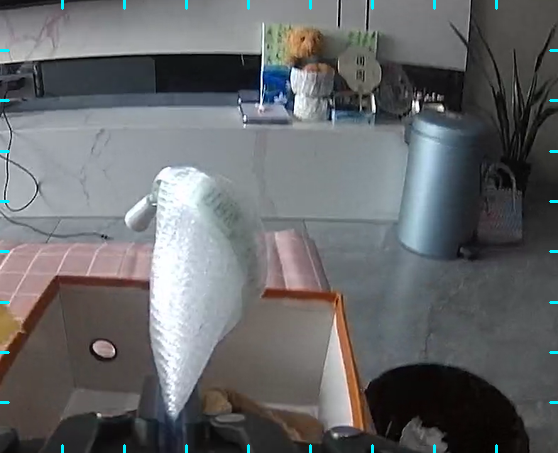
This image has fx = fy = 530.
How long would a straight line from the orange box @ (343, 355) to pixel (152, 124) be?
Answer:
That's roughly 1.32m.
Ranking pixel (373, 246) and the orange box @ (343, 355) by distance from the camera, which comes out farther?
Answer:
Pixel (373, 246).
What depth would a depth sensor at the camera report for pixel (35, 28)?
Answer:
Its depth is about 1.56m.
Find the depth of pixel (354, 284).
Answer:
Somewhere near 1.39m.
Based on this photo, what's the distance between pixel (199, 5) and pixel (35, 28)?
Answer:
About 0.55m apart.
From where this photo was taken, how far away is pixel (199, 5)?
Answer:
1.60m from the camera.
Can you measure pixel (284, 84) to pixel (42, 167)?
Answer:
Around 0.82m, point to point.
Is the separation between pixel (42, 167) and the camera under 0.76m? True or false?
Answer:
False
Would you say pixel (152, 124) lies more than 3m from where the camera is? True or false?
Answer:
False
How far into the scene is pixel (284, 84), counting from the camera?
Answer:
Somewhere near 1.71m.
